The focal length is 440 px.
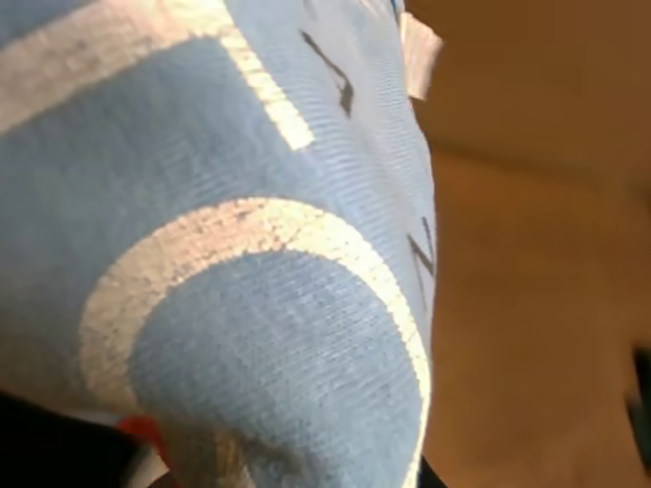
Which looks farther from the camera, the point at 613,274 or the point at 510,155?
the point at 613,274

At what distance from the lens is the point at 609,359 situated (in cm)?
71.3

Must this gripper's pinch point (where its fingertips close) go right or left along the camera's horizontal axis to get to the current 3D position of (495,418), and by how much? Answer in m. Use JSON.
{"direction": "right", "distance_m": 0.201}

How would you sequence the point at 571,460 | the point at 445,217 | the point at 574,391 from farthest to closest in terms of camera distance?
the point at 574,391 > the point at 571,460 > the point at 445,217

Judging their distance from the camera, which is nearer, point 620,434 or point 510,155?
point 510,155

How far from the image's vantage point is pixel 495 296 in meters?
0.567

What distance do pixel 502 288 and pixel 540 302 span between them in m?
0.092

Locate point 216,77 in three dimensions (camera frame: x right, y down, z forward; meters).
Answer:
(-0.016, -0.024, 0.065)

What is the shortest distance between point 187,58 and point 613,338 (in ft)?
2.834

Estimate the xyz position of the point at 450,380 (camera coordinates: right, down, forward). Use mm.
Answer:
(138, 150, 484)

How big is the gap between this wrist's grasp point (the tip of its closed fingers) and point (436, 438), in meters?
0.411

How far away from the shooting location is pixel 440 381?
47.3 centimetres

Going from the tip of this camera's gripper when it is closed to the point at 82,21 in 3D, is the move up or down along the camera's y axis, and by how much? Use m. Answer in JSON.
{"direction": "up", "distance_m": 0.062}

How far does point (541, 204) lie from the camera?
0.689 m

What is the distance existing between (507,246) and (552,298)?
0.120 meters

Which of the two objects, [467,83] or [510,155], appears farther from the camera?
[510,155]

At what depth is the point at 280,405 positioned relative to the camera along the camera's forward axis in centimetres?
6.3

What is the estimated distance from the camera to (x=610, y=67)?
0.408 metres

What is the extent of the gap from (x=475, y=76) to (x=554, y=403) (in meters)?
0.451

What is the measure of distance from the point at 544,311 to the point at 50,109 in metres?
0.678

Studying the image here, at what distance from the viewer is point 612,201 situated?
86.1 centimetres

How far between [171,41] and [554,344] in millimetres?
682

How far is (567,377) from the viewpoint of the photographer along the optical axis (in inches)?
24.61

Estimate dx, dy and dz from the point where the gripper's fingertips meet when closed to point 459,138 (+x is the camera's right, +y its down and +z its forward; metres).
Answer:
(0.166, -0.164, 0.449)

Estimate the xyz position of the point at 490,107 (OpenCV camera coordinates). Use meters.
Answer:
(0.176, -0.145, 0.467)

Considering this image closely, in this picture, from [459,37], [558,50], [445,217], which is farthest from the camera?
[445,217]

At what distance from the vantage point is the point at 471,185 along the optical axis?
1.929 feet
